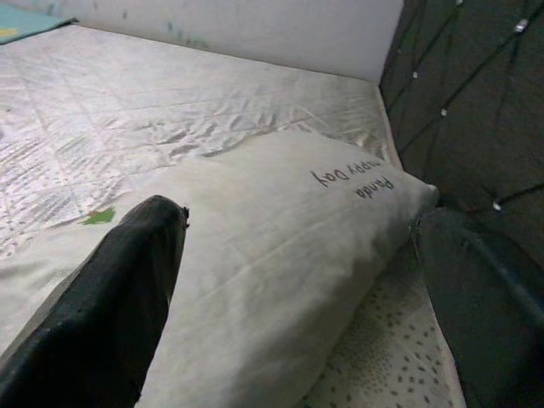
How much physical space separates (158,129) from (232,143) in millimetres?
173

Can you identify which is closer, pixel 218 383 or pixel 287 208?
pixel 218 383

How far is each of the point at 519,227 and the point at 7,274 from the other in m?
0.53

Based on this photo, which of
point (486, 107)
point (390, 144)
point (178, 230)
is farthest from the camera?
point (390, 144)

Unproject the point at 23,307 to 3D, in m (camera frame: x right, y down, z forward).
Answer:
(-0.222, 0.094, 0.306)

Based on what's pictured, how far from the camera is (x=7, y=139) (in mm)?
684

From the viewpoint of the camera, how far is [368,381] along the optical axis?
403 mm

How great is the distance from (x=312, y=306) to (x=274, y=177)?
0.537 ft

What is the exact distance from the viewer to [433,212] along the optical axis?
95mm

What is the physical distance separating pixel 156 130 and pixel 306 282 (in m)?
0.59

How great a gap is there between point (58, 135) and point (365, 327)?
27.41 inches

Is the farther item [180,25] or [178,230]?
[180,25]

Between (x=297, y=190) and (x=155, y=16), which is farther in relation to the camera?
(x=155, y=16)

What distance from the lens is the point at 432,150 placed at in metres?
0.64

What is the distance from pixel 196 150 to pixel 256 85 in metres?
0.42

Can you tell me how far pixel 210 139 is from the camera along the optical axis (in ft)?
2.59

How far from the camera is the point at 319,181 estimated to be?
43.8 centimetres

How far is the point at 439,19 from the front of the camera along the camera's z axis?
739 millimetres

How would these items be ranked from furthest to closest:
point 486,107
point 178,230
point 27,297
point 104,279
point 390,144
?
point 390,144
point 486,107
point 27,297
point 178,230
point 104,279

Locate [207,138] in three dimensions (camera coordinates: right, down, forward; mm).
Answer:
(-152, -143, 793)

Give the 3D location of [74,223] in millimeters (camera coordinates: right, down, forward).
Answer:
(-218, 25, 376)

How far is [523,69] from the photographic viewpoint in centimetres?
42.3

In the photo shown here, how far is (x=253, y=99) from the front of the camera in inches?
38.74
